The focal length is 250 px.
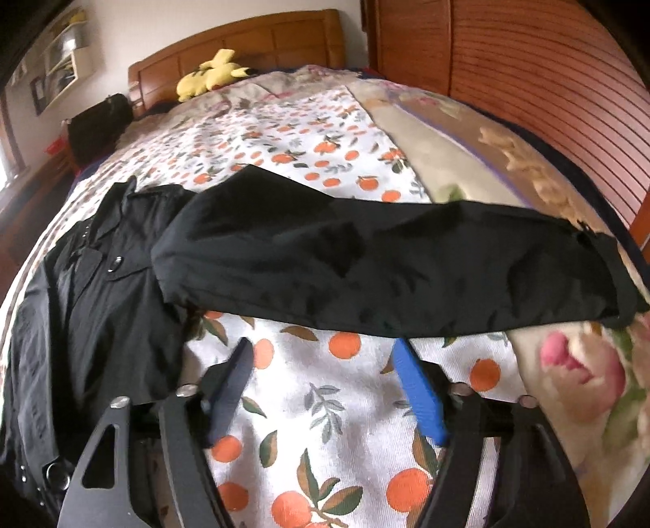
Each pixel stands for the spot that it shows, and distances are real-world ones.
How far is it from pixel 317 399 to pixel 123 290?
0.217 meters

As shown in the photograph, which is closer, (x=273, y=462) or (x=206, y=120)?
(x=273, y=462)

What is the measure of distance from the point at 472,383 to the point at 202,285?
7.73 inches

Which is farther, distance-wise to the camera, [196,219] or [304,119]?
[304,119]

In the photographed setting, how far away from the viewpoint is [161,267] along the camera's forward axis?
0.185 m

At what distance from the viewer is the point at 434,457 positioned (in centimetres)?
10.1

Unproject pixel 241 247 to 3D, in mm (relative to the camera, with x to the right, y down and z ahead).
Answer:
(-62, -21, 179)

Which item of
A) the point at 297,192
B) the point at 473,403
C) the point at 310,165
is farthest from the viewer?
the point at 310,165

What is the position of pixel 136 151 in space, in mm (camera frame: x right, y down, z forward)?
(-711, -468, 650)

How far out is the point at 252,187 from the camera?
0.697 feet

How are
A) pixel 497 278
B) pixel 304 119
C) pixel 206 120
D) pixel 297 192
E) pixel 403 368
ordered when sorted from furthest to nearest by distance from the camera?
1. pixel 206 120
2. pixel 304 119
3. pixel 297 192
4. pixel 497 278
5. pixel 403 368

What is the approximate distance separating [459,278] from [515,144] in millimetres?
309

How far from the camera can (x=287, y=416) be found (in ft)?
0.437

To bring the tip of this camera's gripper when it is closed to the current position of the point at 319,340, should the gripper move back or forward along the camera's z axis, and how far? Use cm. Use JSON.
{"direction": "forward", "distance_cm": 3.4}

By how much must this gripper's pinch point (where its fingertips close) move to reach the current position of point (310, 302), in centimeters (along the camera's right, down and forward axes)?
(-1.1, -1.8, 4.0)

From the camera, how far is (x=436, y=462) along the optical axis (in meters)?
0.099

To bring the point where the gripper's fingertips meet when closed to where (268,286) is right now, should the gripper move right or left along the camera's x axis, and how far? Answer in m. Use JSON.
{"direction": "left", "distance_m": 0.041}

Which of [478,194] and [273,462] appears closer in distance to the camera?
[273,462]

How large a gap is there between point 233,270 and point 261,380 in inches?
3.15

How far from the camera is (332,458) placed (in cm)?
11.3

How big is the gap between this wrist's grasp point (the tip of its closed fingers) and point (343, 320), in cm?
3.7

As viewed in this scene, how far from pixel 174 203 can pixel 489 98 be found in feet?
2.396

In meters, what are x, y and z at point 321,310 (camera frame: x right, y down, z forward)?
(-0.002, 0.023, 0.167)

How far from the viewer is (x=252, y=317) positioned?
18.0 cm

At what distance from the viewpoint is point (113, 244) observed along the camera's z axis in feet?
0.841

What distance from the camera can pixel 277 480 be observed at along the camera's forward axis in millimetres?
107

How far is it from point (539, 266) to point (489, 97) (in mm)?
586
